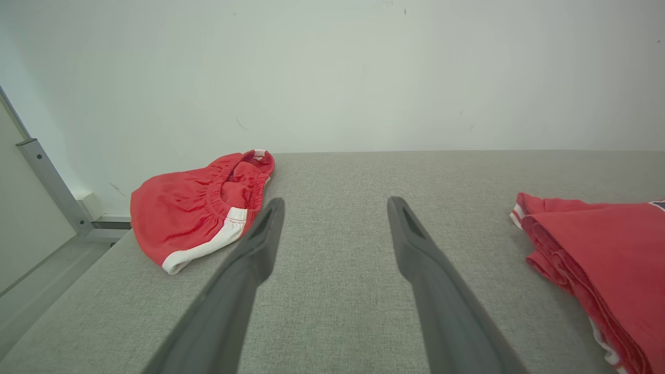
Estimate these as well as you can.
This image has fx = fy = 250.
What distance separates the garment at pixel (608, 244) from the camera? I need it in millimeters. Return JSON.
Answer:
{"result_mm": 202}
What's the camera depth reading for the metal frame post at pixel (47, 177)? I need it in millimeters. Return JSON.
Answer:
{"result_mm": 652}
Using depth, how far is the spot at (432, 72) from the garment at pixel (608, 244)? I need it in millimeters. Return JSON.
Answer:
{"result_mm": 489}
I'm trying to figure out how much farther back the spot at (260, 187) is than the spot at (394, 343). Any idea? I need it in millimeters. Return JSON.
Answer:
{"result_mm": 159}
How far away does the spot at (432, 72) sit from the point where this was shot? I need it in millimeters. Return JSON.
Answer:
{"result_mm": 568}
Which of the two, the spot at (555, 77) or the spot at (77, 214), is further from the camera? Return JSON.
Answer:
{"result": "spot at (77, 214)"}
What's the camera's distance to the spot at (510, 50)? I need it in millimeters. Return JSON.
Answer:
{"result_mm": 534}
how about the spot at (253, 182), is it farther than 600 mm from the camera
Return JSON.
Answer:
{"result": false}
